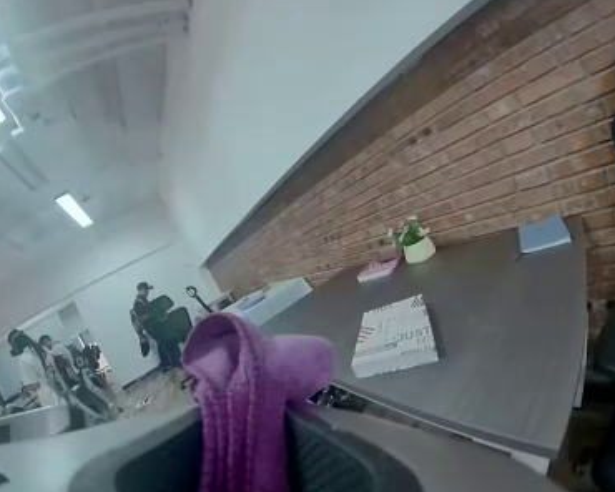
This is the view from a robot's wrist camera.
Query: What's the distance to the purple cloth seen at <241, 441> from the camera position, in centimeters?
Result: 6.7cm.
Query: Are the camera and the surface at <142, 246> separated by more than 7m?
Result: No.
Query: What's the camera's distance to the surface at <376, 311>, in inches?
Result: 27.8in.
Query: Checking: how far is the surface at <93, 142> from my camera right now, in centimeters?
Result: 208.5cm.
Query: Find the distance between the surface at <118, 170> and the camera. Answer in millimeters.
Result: 2872mm.
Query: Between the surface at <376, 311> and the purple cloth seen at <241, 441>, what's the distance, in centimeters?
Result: 68.4cm.
